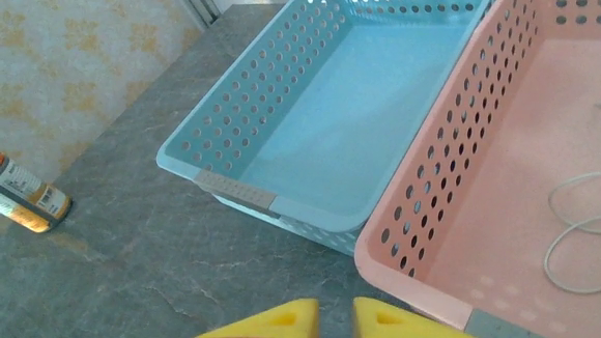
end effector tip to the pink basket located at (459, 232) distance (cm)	20.0
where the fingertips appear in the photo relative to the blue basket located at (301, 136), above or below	below
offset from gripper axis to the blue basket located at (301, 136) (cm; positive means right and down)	[-3.5, 7.8]
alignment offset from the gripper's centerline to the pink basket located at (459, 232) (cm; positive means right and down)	[8.4, 8.9]
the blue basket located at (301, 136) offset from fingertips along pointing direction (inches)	12.0
